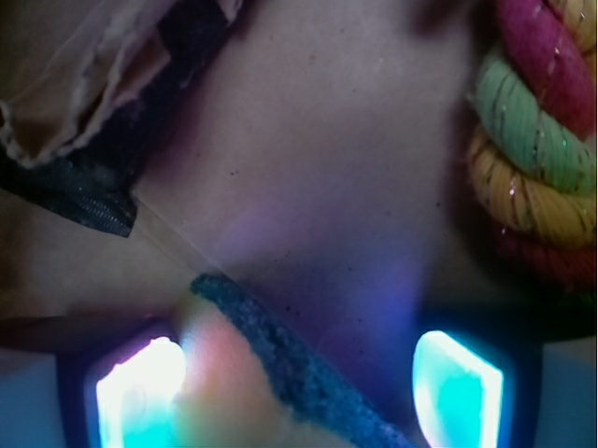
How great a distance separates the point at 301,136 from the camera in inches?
3.15

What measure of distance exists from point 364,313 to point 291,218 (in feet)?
0.104

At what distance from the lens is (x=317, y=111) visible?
0.079 metres

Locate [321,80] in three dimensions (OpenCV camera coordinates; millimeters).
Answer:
(10, -37, 77)

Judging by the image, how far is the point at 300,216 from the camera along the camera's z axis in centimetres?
8.3

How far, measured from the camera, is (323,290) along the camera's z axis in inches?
3.26

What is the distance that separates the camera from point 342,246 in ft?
0.269

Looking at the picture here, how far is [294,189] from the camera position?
82 millimetres

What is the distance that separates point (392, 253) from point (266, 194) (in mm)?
37

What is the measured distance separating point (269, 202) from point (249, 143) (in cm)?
1.6

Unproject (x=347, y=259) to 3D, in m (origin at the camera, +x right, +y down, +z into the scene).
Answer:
(0.017, 0.008, 0.082)

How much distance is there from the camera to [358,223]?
0.267ft

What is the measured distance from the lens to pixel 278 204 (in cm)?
8.3

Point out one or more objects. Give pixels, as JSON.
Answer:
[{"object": "striped rope toy", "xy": [537, 139]}, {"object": "green sponge", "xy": [281, 374]}]
